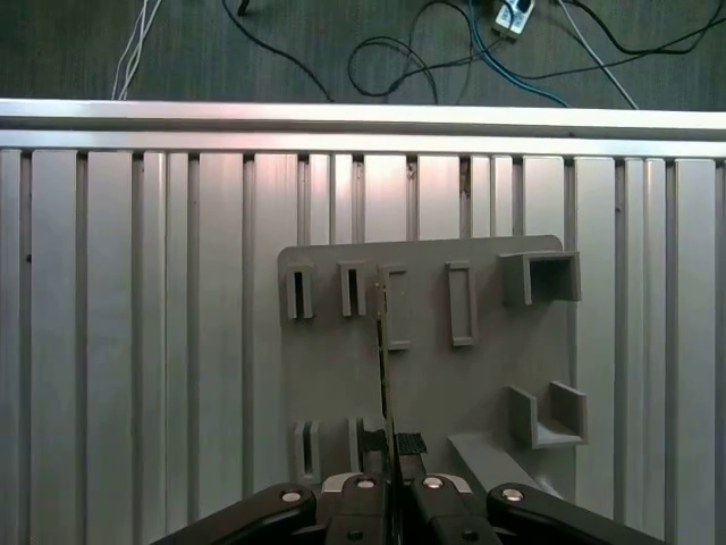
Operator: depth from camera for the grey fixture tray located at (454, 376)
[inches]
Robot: ~12.7 inches.
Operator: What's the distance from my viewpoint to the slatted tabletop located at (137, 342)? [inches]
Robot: ~12.7 inches.
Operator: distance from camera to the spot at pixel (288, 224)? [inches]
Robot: ~12.9 inches.
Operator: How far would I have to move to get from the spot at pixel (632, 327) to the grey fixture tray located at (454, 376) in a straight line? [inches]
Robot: ~5.6 inches.
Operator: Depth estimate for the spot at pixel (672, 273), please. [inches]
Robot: ~13.4 inches.
